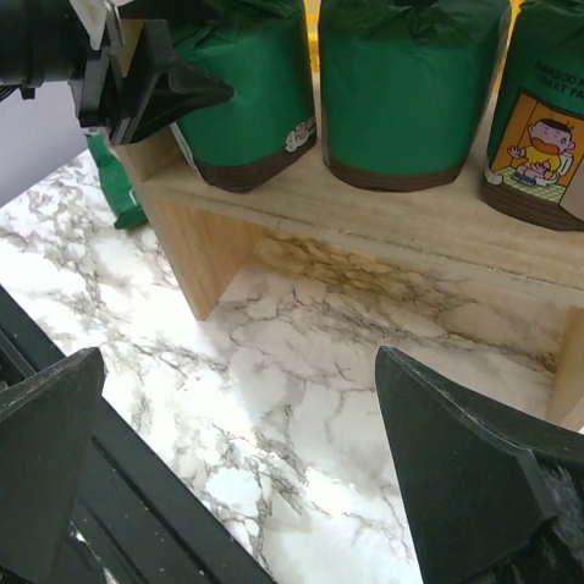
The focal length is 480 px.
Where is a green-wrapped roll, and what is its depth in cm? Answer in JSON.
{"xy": [406, 64], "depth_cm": 27.2}
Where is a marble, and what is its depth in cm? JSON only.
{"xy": [254, 400], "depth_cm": 50.9}
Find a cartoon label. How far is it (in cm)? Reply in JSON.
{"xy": [563, 158], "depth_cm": 27.0}
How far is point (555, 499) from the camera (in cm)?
6.0
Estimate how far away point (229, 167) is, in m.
0.37
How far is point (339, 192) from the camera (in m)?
0.37
